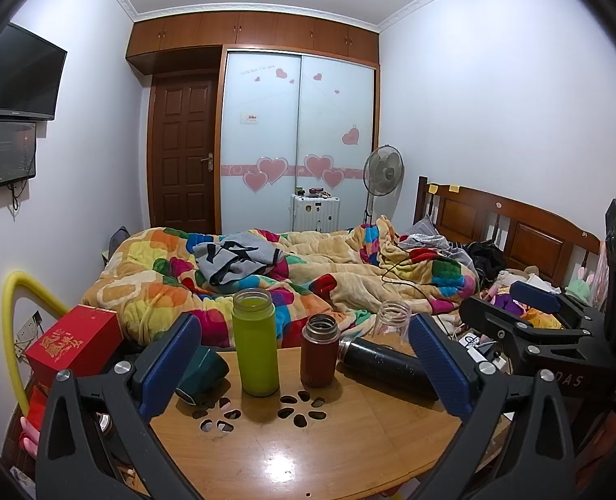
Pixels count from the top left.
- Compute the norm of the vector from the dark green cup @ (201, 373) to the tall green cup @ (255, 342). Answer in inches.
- It comes to 4.3 inches.
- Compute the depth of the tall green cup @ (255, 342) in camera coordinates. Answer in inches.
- The tall green cup @ (255, 342) sits about 12.8 inches away.
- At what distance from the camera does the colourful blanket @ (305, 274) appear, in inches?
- I'd estimate 37.4 inches.
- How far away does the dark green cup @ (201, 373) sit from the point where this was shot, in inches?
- 12.8 inches or so.
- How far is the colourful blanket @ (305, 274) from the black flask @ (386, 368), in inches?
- I'd say 23.7 inches.
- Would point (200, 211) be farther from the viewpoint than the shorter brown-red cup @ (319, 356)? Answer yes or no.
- Yes.
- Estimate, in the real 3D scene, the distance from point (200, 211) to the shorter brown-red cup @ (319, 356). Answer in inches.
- ~109.4 inches
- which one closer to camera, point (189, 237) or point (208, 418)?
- point (208, 418)
